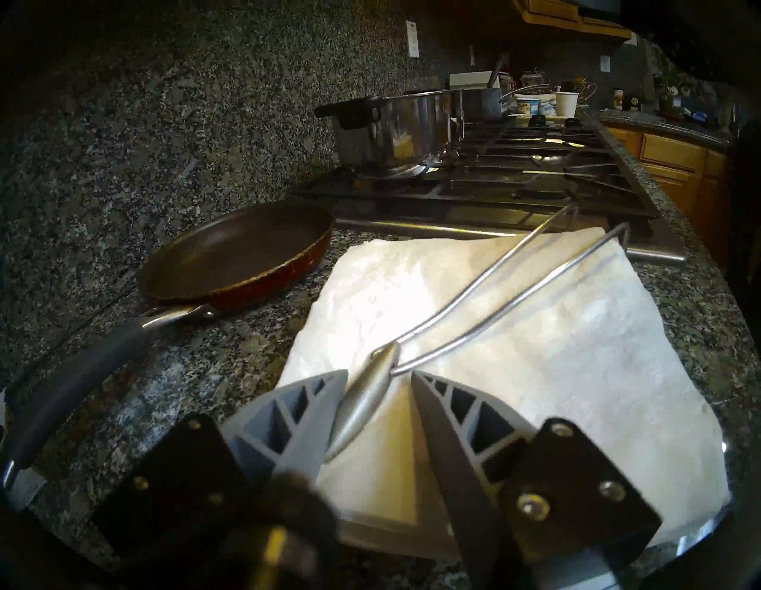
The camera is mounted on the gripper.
Dragging the thin white crinkled paper napkin seen at 582,353 to the right in the image: toward the centre or away from the centre? Return JSON.
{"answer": "away from the centre"}
Which edge of the photo, left or right, is the dark frying pan seen at 226,265 farther from? Return JSON.
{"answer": "right"}
